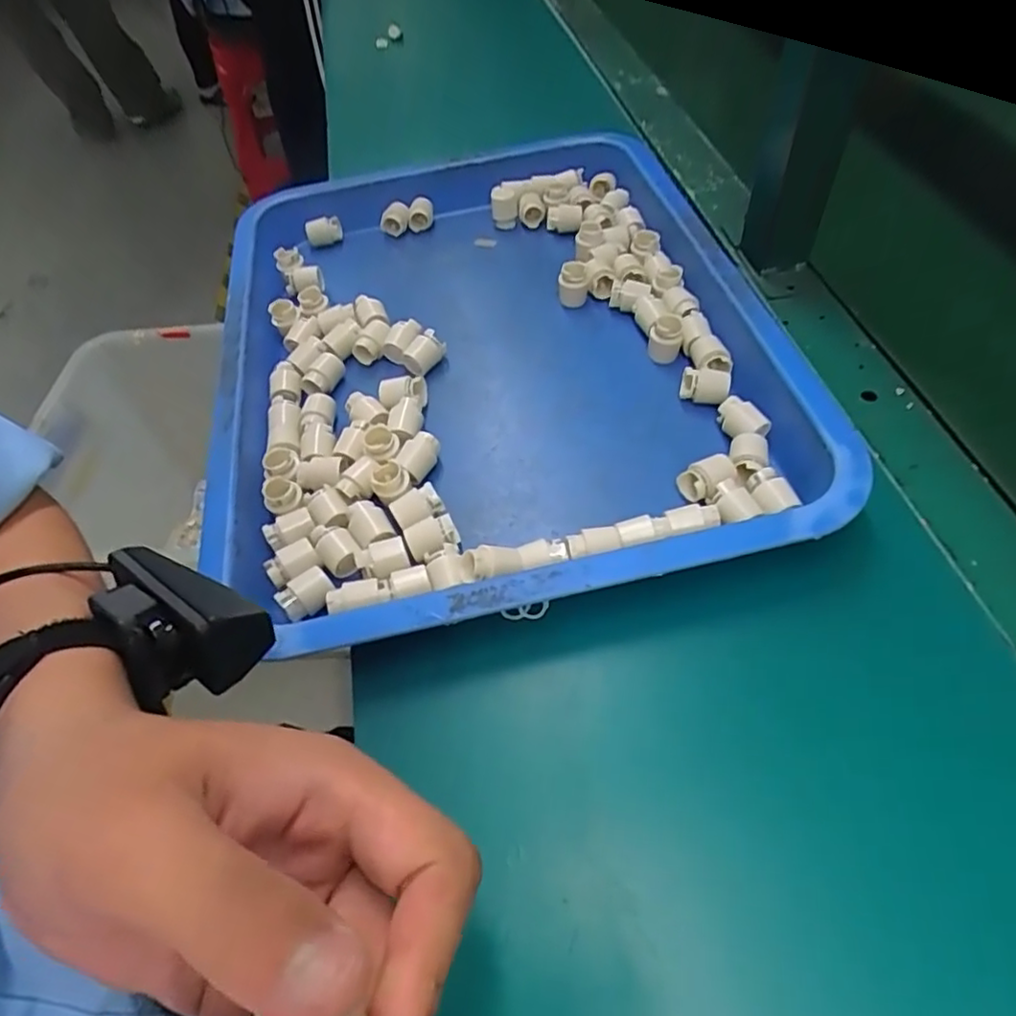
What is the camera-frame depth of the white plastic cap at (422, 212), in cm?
55.3
